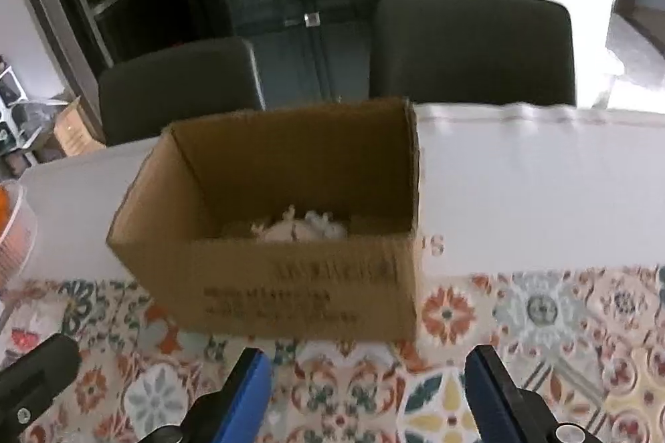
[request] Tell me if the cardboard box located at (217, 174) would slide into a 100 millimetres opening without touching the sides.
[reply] no
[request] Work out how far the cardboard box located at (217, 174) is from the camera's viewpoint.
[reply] The depth is 0.400 metres.
